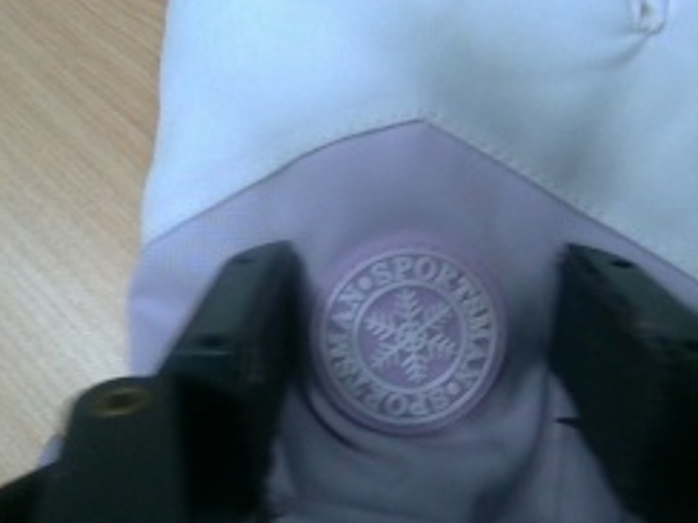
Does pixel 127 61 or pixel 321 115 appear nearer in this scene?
pixel 321 115

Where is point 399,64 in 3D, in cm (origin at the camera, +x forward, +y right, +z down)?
(9.5, 0.8, -3.0)

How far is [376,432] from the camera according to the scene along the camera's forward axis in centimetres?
8.8

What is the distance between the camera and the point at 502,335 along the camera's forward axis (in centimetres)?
8.6

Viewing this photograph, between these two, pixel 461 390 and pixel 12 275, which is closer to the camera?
pixel 461 390

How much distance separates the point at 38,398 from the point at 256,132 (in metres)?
0.08

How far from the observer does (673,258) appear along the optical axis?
9.6 cm

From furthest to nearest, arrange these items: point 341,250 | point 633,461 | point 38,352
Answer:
point 38,352, point 341,250, point 633,461

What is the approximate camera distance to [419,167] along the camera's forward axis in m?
0.09

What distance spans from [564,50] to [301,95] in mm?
42

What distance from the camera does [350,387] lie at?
88mm

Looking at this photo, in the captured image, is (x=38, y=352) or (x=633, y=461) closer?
(x=633, y=461)

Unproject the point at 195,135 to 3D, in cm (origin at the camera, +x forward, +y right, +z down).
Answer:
(10.1, -2.5, -2.0)

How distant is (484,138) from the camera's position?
0.09 m

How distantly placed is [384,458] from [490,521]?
17mm

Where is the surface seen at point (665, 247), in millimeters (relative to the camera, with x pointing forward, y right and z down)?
(96, 49, -2)

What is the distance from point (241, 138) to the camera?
0.10m

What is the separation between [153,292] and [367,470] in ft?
0.15

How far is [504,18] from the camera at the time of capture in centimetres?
9.7

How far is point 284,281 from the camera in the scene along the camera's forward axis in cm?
8.7

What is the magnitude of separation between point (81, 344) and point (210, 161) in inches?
2.34

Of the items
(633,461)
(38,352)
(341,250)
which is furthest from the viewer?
(38,352)
